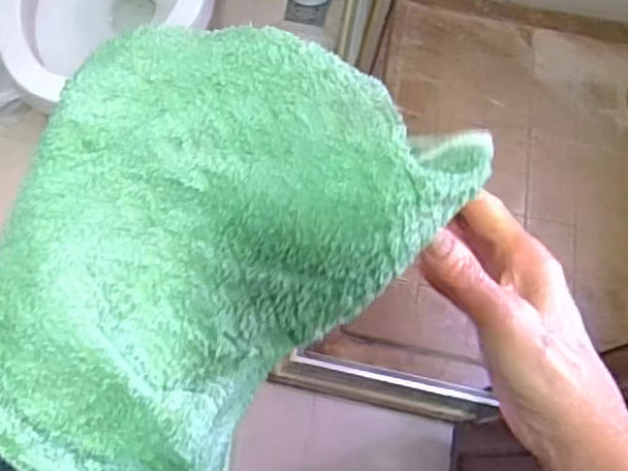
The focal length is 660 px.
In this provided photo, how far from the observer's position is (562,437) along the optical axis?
1.026 ft

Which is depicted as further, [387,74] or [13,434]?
[387,74]

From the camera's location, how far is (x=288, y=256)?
0.256 metres

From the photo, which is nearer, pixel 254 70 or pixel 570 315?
pixel 254 70

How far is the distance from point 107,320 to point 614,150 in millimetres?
1508

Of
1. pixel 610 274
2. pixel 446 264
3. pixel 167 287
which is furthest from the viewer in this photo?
pixel 610 274

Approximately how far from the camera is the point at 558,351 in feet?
1.009

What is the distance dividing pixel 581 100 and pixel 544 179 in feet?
0.795

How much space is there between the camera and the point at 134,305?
25.2 centimetres

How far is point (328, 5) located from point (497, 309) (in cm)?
139.4

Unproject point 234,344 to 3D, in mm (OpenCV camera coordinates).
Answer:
(-33, 43, 266)

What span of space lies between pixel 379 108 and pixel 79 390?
15.6cm

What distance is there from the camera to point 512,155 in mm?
1444

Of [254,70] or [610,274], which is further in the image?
[610,274]

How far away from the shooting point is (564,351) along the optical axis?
30.9cm

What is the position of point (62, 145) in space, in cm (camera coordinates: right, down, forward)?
(-9.3, -3.3, 23.0)

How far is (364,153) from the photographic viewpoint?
243 mm

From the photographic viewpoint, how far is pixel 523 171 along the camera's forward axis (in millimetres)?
1448

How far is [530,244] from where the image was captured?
1.098ft

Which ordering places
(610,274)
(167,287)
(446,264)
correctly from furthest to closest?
(610,274), (446,264), (167,287)

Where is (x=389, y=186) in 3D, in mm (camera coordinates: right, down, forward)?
(27, -19, 244)

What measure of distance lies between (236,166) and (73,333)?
0.278 feet

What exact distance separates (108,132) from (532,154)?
1377 mm
